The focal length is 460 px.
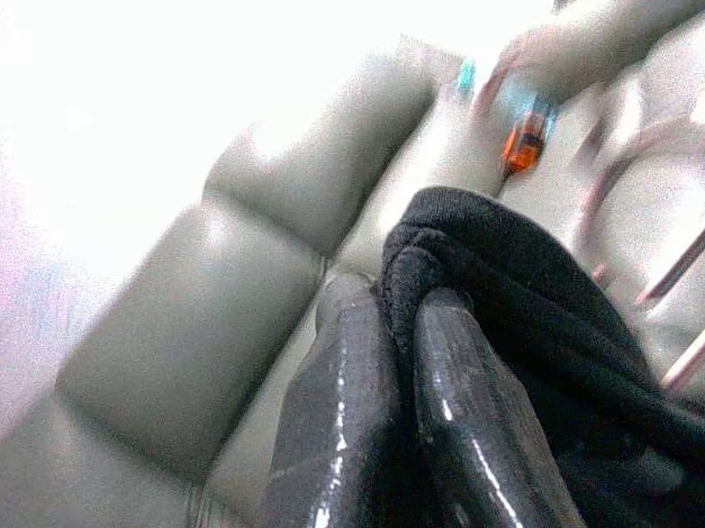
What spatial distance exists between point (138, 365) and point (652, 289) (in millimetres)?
851

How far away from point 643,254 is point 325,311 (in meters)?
0.62

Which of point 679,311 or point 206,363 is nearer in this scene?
point 679,311

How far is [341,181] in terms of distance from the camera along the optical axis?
99.2 centimetres

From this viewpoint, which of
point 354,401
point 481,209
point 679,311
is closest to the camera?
point 354,401

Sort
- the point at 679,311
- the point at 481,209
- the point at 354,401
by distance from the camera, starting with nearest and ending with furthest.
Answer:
1. the point at 354,401
2. the point at 481,209
3. the point at 679,311

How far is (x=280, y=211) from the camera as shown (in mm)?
973

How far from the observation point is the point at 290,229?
0.98m

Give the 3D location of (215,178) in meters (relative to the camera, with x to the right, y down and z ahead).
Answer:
(-0.302, -0.189, 1.002)

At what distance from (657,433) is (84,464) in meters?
0.98

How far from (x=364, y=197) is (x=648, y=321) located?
0.64m

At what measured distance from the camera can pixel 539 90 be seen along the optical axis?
0.99 meters

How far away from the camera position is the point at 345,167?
3.274 ft

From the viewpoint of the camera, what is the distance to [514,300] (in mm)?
94

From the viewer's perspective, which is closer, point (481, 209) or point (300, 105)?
point (481, 209)

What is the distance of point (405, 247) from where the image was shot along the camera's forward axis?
8.3 cm

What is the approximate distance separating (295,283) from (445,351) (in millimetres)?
888

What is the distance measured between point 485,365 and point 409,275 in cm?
2.3

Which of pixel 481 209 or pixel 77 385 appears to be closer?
pixel 481 209

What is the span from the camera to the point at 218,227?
0.94 m

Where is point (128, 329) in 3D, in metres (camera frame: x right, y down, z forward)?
(-0.432, 0.127, 0.881)

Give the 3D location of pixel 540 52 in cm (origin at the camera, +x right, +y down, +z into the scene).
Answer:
(40.0, -45.2, 95.3)

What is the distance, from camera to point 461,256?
87 mm
